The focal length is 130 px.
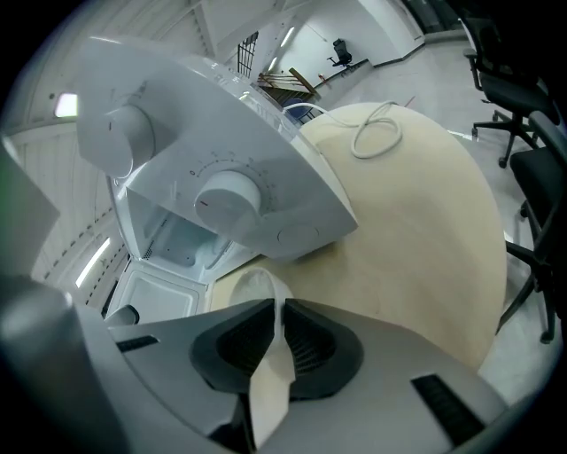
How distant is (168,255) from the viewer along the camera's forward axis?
1.049 feet

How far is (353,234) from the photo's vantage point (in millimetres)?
131

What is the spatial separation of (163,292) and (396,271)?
1.531 feet

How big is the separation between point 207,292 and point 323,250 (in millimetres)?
376

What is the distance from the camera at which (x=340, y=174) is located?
0.18 metres

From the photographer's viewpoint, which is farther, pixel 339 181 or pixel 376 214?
pixel 339 181

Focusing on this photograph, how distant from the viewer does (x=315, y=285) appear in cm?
14.0

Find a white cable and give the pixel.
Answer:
(376, 133)

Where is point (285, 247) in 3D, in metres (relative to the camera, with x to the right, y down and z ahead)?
(0.005, 0.015, 0.127)

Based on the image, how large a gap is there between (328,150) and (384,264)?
0.784 ft

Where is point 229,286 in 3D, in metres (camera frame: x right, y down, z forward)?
(-0.122, 0.131, 0.298)

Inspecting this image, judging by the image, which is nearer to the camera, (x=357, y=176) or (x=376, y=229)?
(x=376, y=229)

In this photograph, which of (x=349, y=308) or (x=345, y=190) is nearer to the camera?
(x=349, y=308)

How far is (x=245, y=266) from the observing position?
0.27 m

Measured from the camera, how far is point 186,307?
0.30 m

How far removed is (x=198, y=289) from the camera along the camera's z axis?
0.34 meters

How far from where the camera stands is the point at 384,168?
0.13 m

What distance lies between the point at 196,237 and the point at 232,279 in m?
0.23
